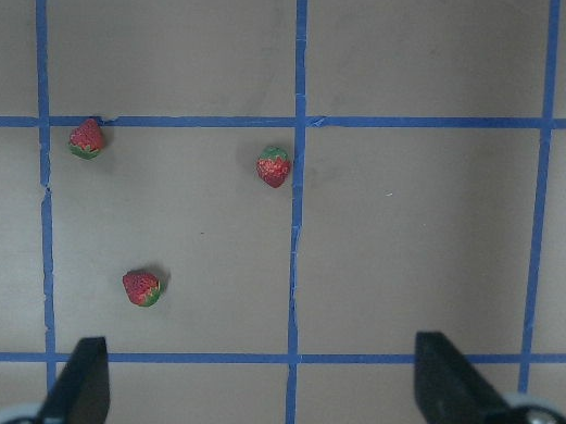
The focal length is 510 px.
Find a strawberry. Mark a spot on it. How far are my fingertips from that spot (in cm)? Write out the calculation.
Where the fingertips would meet: pixel (258, 346), depth ≈ 16.0 cm
Strawberry: pixel (273, 162), depth ≈ 45.3 cm
Ahead = object depth − fingertip depth = 45.3 − 16.0 = 29.3 cm
Right of the fingertips ≈ 3.6 cm
Down from the fingertips ≈ -6.0 cm
Distance = √(ahead² + right² + down²) = √(29.3² + 3.6² + (-6.0)²) = 30.1 cm
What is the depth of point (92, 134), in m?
0.455
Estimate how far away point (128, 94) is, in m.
0.473
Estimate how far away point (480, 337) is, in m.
0.503
